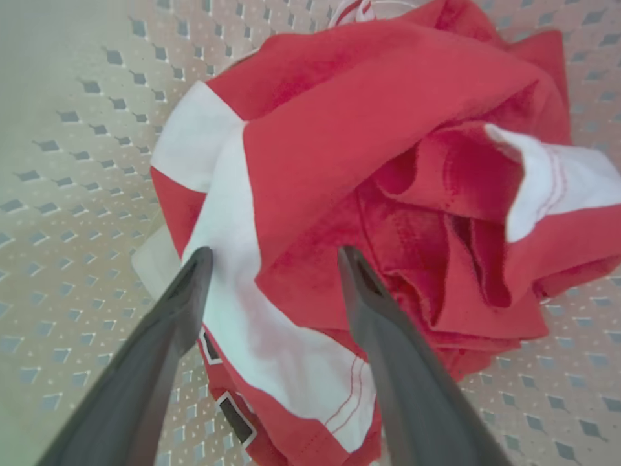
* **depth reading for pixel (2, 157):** 9.9 cm
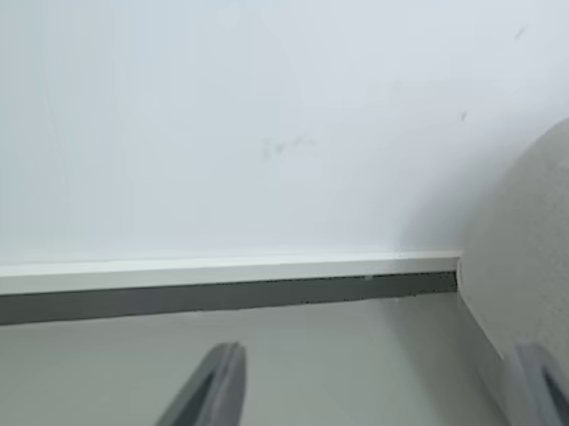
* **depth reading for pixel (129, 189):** 62.0 cm
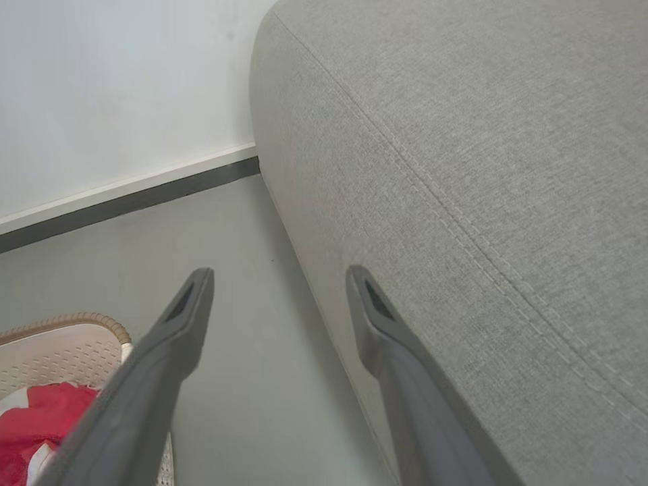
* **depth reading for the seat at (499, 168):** 16.7 cm
